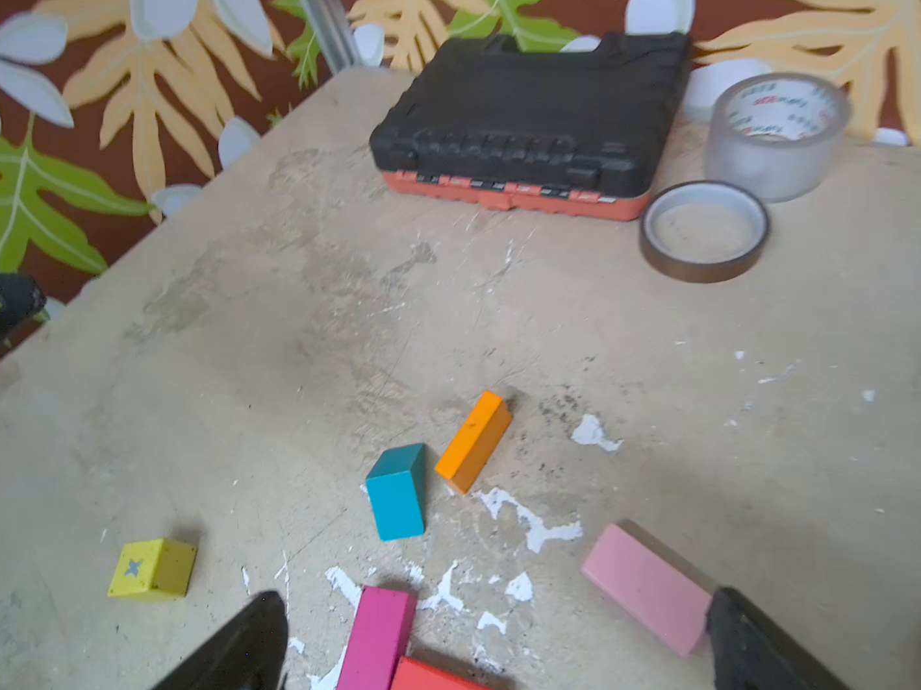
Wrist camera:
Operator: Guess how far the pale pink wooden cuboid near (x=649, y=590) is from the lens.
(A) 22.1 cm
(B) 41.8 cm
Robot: A
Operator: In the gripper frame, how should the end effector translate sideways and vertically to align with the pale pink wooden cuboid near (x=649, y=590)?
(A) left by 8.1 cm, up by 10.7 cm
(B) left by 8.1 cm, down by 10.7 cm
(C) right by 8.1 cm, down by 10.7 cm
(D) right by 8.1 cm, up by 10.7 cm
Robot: C
